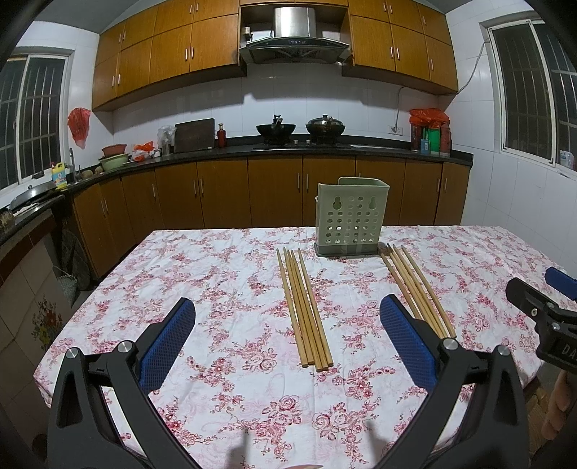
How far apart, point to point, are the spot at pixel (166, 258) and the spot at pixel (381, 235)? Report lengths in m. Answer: around 0.500 metres
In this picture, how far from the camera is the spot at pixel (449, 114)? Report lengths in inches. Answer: around 62.6 inches
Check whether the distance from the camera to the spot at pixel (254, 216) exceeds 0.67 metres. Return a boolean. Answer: true
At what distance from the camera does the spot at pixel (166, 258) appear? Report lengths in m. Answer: around 0.423 metres
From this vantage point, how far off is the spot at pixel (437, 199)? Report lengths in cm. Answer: around 158.5 centimetres
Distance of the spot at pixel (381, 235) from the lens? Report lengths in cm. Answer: around 51.5 centimetres
